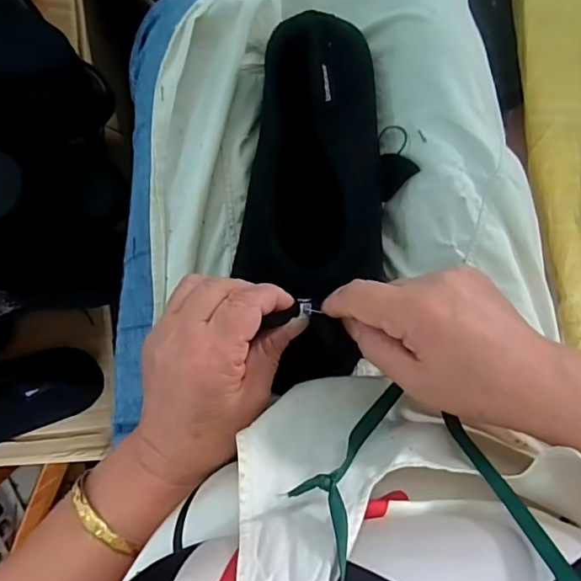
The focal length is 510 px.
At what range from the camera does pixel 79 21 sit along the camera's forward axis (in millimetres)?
507

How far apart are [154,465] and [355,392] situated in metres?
0.13

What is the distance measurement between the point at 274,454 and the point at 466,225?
0.696 ft

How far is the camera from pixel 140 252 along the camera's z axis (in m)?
0.38

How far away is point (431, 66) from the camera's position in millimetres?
357

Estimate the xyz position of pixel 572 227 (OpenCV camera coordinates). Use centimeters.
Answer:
(32.1, -7.2, 57.1)

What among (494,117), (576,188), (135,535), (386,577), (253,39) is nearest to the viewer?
(386,577)

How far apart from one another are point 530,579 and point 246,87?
0.32m

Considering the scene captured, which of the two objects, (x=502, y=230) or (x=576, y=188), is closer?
(x=502, y=230)

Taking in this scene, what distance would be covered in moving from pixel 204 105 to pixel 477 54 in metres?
0.21

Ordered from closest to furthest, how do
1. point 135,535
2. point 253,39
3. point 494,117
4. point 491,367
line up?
point 491,367, point 135,535, point 253,39, point 494,117

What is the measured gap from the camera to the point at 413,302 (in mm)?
262

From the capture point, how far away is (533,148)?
0.56 m

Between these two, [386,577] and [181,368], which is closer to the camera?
[386,577]

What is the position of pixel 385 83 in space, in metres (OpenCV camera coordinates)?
(0.069, -0.151, 0.362)

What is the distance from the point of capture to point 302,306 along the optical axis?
0.33 metres

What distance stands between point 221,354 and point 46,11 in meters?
0.42

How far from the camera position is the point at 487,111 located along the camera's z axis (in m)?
0.38

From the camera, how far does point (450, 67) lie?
1.175 feet

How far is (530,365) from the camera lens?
0.26 m

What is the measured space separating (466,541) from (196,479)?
143 millimetres

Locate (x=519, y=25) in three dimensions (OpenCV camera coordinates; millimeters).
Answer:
(257, -298, 551)

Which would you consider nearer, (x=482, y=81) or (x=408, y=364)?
(x=408, y=364)
